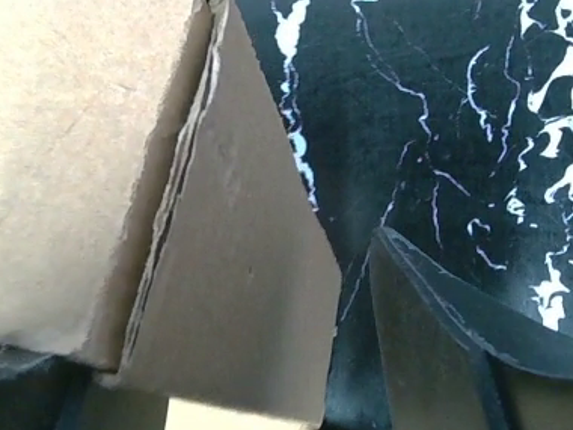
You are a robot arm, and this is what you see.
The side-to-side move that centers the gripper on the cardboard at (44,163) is 3cm to the left.
